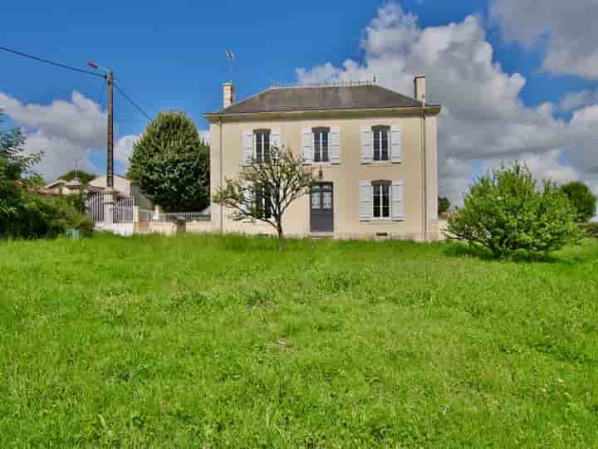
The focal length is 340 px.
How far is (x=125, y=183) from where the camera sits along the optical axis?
23562 millimetres

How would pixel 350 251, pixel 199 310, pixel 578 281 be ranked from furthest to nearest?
pixel 350 251
pixel 578 281
pixel 199 310

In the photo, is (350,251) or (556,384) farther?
(350,251)

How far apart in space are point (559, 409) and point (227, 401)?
2025 mm

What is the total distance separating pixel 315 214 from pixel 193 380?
12732 millimetres

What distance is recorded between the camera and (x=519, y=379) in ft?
7.80

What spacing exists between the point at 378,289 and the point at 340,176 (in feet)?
33.8

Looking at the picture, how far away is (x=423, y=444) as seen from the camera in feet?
5.87

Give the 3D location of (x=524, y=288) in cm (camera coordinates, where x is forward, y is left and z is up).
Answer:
(481, -319, -90)

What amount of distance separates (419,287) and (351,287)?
0.90 m

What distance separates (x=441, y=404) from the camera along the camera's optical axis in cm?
209

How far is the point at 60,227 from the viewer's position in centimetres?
894

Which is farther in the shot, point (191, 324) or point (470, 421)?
point (191, 324)

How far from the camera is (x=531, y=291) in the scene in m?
4.66

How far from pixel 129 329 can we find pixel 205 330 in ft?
2.26

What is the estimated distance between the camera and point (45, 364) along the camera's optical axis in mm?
2459

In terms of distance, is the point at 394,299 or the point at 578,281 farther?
the point at 578,281

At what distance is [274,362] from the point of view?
8.43 ft

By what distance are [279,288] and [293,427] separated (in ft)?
9.22

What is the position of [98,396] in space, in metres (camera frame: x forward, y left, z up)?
(2.12, 1.25, -1.07)

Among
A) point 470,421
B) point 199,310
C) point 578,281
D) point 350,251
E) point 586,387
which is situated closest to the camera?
point 470,421

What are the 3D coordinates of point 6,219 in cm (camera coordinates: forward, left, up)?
(795, 683, 12)

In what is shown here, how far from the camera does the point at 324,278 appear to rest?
515cm
